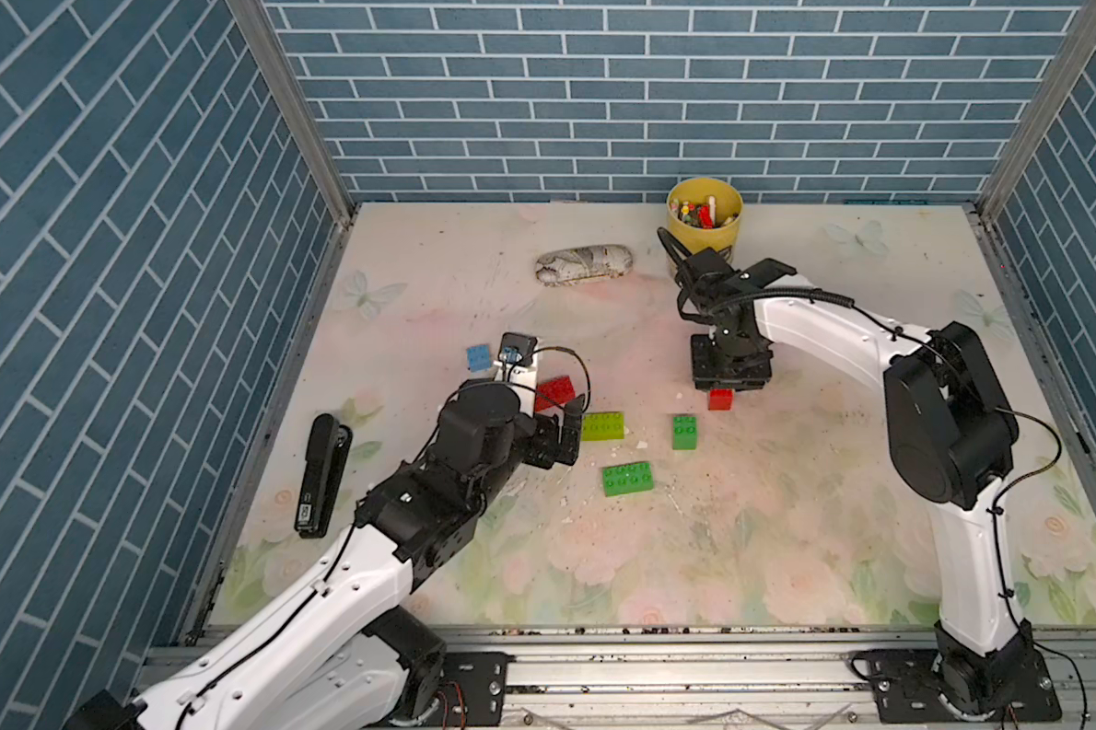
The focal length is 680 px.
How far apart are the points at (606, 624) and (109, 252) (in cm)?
69.2
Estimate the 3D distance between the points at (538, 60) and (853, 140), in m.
0.545
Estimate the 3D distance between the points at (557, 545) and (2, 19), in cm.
77.7
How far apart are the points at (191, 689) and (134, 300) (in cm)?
47.8
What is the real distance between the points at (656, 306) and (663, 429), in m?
0.218
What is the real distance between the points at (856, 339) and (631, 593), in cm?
44.5
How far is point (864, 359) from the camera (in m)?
0.591
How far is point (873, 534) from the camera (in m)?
0.871
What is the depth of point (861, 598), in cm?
82.1
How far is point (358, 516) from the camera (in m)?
0.562
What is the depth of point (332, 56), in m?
1.036
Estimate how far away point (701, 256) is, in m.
0.818
